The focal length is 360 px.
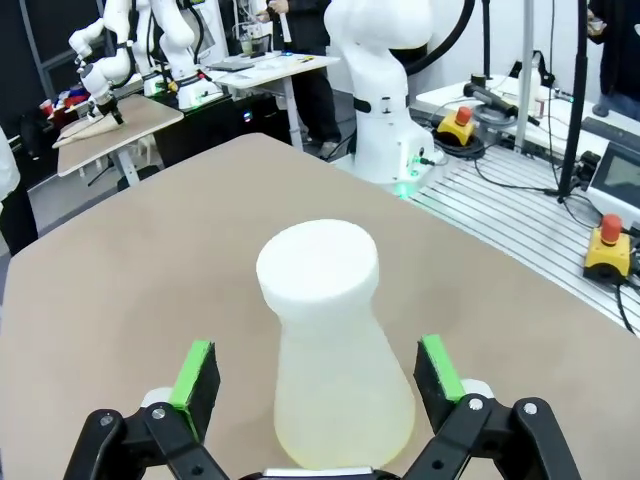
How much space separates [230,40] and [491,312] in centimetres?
392.9

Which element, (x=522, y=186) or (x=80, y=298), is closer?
(x=80, y=298)

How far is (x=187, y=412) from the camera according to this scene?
10.5 centimetres

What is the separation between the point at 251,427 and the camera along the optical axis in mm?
260

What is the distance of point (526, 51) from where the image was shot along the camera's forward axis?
2.102 feet

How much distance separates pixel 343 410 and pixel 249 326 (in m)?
0.193

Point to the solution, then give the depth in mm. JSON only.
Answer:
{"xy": [345, 440], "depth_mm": 178}

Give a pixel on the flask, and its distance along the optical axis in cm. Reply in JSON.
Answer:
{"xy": [336, 370], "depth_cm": 15.5}

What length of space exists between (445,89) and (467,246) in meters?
0.915

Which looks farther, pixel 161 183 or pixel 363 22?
pixel 161 183

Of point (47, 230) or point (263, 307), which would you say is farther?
point (47, 230)

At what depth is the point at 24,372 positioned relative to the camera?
1.034ft

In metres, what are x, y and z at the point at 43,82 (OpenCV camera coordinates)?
(-3.355, -2.001, 3.161)

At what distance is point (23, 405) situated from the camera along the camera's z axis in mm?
278

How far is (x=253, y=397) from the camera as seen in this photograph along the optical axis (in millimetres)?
282

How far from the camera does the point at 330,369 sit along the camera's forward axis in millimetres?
155

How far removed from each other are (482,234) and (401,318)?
358 millimetres

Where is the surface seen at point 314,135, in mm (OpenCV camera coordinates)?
(-32, -834, 2633)

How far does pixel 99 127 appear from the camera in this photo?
1539mm
